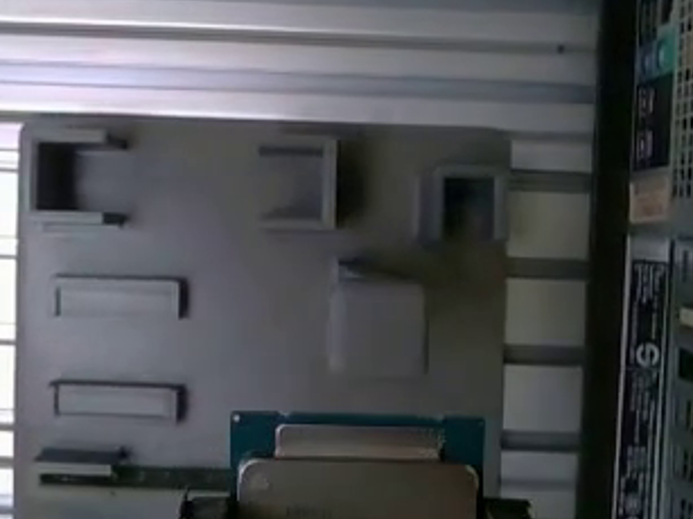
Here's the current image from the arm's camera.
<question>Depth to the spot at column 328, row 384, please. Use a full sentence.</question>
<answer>The spot at column 328, row 384 sits 39.9 cm from the camera.</answer>
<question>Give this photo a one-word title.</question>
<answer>Fixture</answer>
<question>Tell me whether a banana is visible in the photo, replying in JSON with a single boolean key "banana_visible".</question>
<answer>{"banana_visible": false}</answer>
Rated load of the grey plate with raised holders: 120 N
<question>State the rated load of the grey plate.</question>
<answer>120 N</answer>
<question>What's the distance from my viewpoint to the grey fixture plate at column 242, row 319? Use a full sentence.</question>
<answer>Relative to the camera, the grey fixture plate at column 242, row 319 sits at a depth of 39.5 cm.</answer>
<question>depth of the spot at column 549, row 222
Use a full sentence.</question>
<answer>The distance from the camera to the spot at column 549, row 222 is 40.7 cm.</answer>
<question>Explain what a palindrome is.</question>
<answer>A palindrome is a word or phrase that reads the same forwards and backwards.</answer>
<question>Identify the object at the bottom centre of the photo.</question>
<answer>It is a computer processor chip with a metal lid and a green circuit board edge.</answer>
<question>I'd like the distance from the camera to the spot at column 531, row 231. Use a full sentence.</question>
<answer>In camera coordinates, the spot at column 531, row 231 has a depth of 40.7 cm.</answer>
